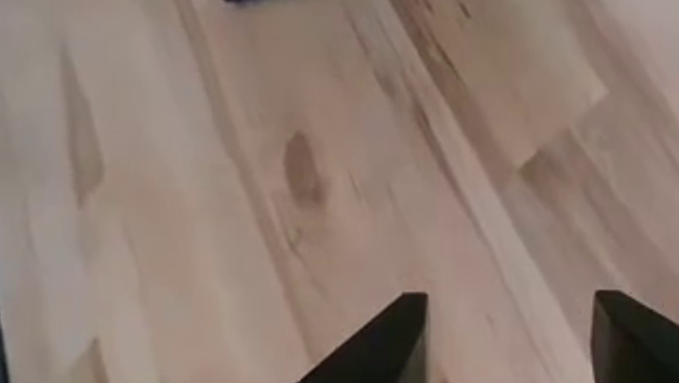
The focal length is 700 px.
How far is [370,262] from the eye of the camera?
239 millimetres

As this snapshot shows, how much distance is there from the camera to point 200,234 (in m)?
0.31

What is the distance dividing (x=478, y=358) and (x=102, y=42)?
290mm

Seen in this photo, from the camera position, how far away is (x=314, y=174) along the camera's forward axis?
26.5 cm

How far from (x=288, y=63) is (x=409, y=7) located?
0.204 feet

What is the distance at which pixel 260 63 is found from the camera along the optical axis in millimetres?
298

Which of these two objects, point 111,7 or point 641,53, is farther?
point 111,7

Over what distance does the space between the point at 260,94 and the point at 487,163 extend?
0.12 metres

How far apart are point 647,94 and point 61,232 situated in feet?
1.07

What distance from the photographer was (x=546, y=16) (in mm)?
202

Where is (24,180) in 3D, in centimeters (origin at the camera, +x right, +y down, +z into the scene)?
(-18.2, -0.6, 44.6)

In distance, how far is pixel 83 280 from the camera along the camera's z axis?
14.93 inches

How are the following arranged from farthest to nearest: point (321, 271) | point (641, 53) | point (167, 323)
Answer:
1. point (167, 323)
2. point (321, 271)
3. point (641, 53)

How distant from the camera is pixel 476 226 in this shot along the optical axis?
0.686ft

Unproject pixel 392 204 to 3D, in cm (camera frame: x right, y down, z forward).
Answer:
(1.8, 0.4, 23.5)

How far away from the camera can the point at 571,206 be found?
187 mm

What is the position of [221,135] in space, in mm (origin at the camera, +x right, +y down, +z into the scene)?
(-48, -24, 310)

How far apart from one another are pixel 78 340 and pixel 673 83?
311mm

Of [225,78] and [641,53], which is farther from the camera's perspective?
[225,78]

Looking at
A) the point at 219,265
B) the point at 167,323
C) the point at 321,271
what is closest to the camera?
the point at 321,271

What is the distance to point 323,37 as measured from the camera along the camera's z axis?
272 mm

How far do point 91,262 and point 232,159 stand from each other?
4.64 inches
